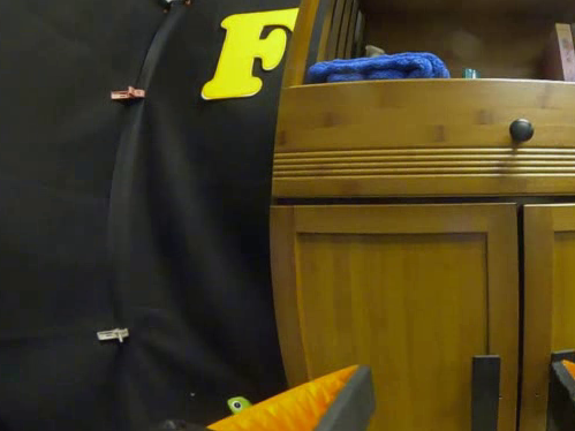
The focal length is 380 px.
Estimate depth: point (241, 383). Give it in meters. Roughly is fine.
0.98 meters
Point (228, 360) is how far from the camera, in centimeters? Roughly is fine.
98 centimeters
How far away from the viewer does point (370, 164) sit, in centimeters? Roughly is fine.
40 centimeters
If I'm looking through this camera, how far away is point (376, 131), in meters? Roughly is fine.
0.40 meters
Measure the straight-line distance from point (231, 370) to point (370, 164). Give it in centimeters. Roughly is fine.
86 centimeters
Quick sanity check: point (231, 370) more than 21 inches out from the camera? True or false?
True
